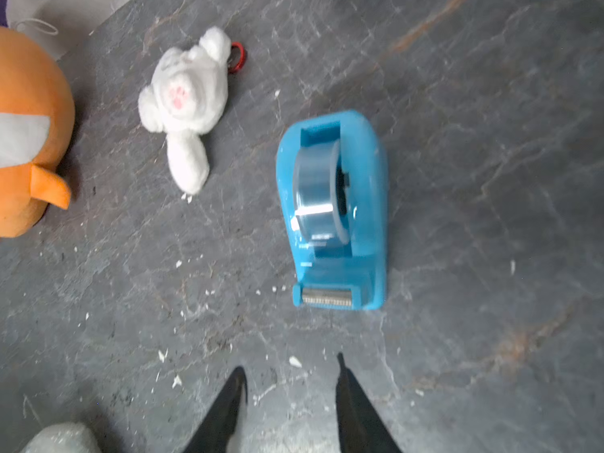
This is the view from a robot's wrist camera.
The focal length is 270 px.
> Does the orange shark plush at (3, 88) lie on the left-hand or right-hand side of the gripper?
Pretty sure it's left.
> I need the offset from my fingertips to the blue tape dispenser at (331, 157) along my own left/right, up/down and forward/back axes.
I'd say 1.5 centimeters to the right, 5.8 centimeters up and 6.2 centimeters forward.
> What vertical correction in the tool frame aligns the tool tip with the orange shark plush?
I'd say 8.2 centimeters up.
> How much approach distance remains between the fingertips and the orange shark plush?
About 18.7 centimeters.
